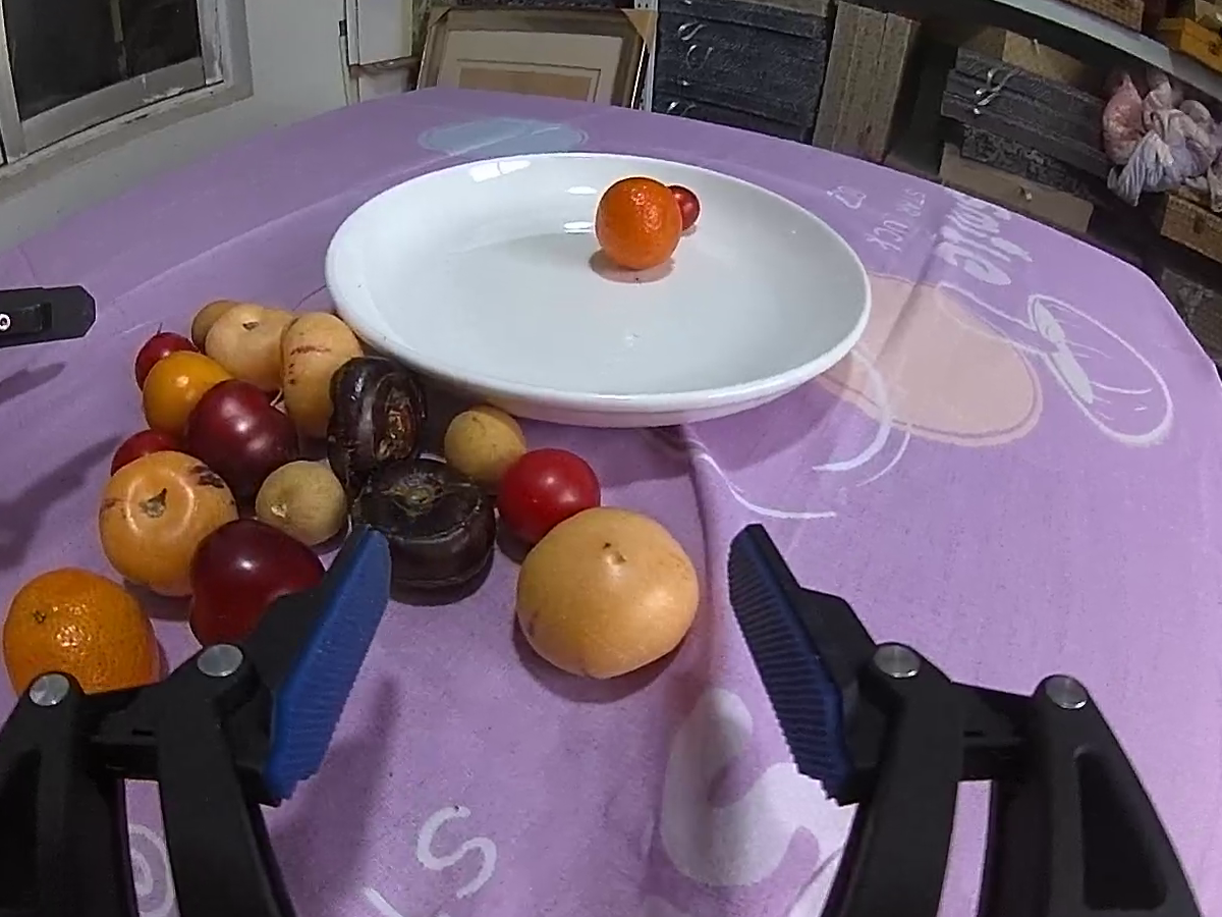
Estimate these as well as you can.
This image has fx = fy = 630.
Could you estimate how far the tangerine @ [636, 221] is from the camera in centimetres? 30.7 centimeters
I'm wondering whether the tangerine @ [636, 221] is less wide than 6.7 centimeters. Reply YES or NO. YES
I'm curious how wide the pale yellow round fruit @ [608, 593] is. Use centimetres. 4.6 centimeters
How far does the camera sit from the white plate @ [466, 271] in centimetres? 32.3 centimeters
